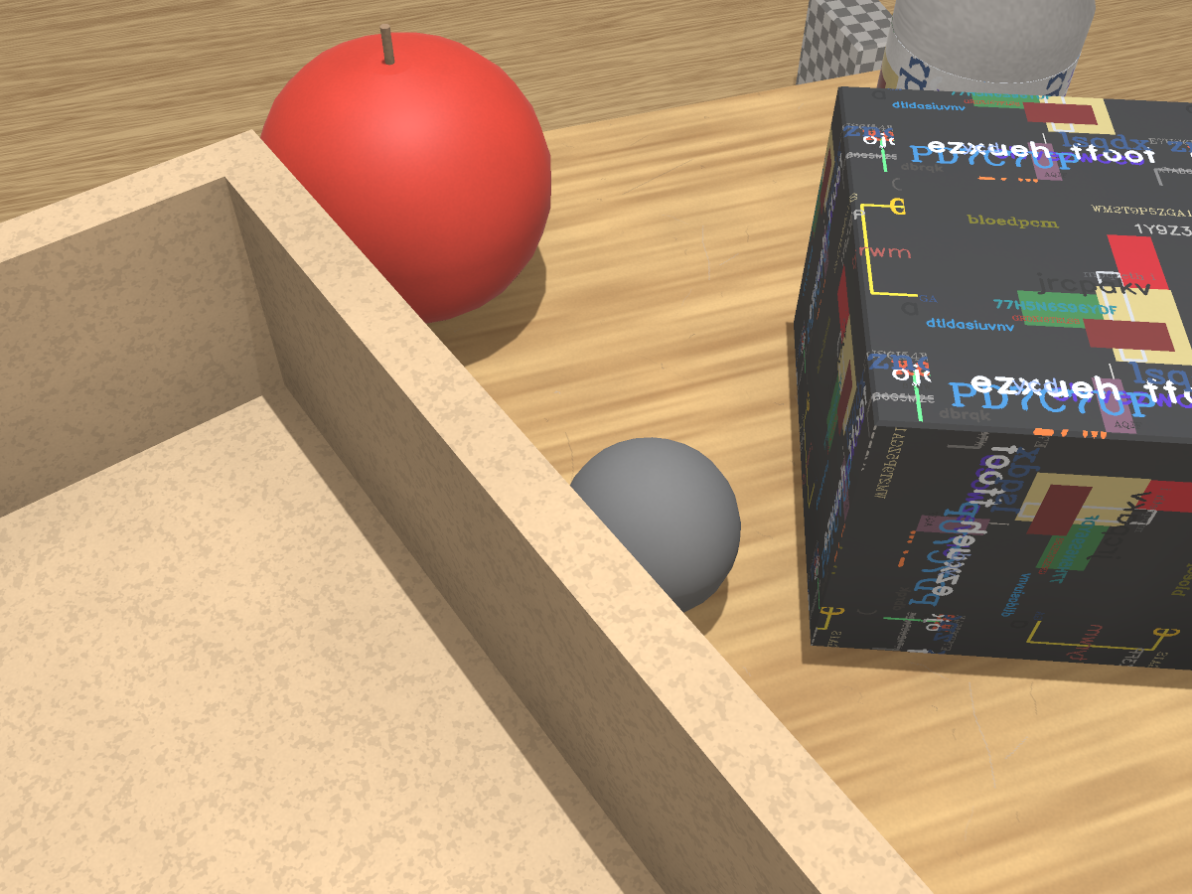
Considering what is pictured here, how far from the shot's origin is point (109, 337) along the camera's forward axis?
0.938 ft

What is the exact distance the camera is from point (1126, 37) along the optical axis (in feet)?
6.282

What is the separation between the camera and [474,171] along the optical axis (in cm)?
30.1

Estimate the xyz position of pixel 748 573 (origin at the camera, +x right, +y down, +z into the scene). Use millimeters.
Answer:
(38, 32, 296)

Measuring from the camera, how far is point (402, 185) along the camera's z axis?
29.5cm

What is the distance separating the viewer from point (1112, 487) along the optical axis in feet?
0.751

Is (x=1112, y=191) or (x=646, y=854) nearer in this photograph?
(x=646, y=854)

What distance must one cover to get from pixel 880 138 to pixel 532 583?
13.7 centimetres

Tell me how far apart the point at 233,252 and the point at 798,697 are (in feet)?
0.572

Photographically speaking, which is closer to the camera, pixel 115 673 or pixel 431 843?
pixel 431 843

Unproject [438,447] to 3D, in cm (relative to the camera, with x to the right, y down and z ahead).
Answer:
(-3.1, 0.0, 23.1)

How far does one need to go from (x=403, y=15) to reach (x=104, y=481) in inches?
70.54

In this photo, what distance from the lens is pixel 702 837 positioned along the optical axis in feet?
0.672

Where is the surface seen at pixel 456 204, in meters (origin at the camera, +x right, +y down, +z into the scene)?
(-0.036, -0.062, 0.301)

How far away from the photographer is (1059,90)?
1.070ft

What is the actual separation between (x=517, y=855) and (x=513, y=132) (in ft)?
0.590

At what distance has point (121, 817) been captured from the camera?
251 millimetres

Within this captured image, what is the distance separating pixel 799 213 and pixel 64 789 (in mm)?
270

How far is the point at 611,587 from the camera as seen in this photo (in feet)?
0.670

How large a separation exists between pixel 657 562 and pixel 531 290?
131 millimetres
